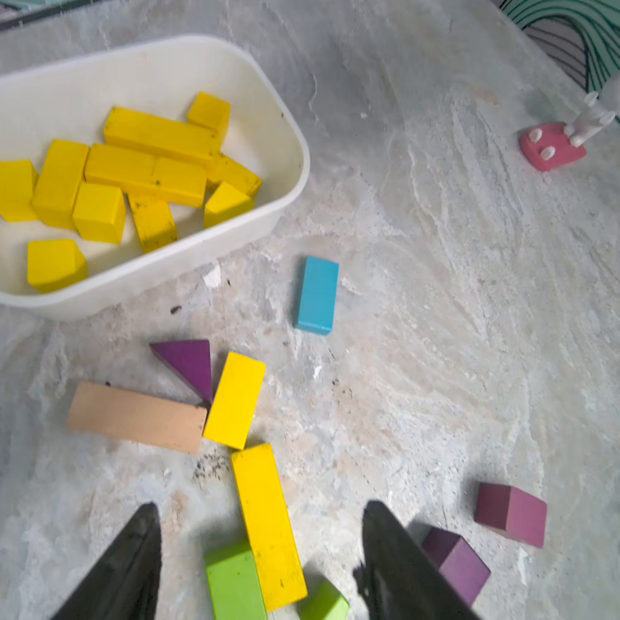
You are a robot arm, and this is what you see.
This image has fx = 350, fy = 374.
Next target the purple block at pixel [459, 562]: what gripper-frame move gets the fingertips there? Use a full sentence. Reaching the purple block at pixel [459, 562] means the fingers travel 5.1 in to the right, 5.9 in down and 2.9 in forward.
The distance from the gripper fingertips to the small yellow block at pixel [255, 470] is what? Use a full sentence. Measured at the fingertips, my distance to the small yellow block at pixel [255, 470] is 5.9 in.
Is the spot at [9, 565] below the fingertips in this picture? Yes.
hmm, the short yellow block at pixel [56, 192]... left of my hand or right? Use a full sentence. To reach the short yellow block at pixel [56, 192], the hand has to go left.
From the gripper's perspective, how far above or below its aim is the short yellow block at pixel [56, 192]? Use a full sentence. In the end effector frame, the vertical misalignment between the approach axis and the short yellow block at pixel [56, 192] is 1.9 in up.
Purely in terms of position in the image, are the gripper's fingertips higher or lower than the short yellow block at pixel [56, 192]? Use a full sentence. In the image, the gripper's fingertips appear lower than the short yellow block at pixel [56, 192].
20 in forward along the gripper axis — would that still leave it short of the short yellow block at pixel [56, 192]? no
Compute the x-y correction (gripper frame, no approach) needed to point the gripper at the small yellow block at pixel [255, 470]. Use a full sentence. The alignment correction needed for the small yellow block at pixel [255, 470] in the end effector's frame is 0.2 in to the left and 4.2 in down.
